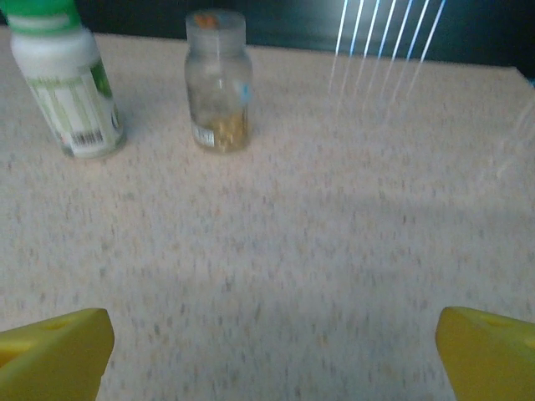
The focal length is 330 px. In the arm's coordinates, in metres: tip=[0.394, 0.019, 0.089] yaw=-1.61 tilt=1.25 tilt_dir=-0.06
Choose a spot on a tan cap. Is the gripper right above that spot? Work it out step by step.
Tan cap: pixel (216, 37)
Where the gripper would land: below the picture
Gap right in the picture ≈ -0.036 m
Gap up in the picture ≈ 0.181 m
Picture right, in the arm's axes = (cos(yaw), sin(yaw)) = (cos(-1.61), sin(-1.61)) = (-0.039, -0.999)
Picture up, in the arm's axes = (-sin(yaw), cos(yaw)) = (0.999, -0.039)
Move = gap right × picture right + gap up × picture up = -0.036 × (-0.039, -0.999) + 0.181 × (0.999, -0.039) = (0.182, 0.029) m
New position = tip + move = (0.394, 0.019) + (0.182, 0.029) = (0.576, 0.048) m
Distance to move = √(0.182² + 0.029²) = 0.184 m
Lined up (within 0.02 m)? 0.184 ≥ 0.02, so no
